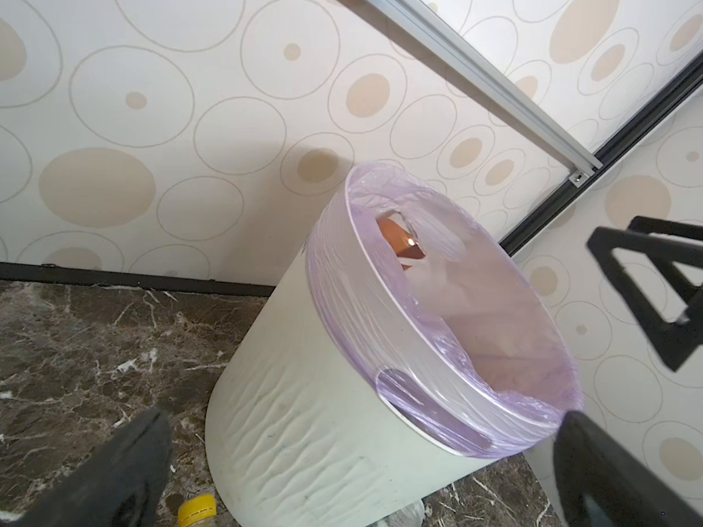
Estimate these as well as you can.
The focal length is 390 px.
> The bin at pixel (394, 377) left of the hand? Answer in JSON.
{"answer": false}
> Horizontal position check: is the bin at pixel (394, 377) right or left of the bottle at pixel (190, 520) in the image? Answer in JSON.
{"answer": "right"}
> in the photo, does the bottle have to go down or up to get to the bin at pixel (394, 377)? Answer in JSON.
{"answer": "up"}
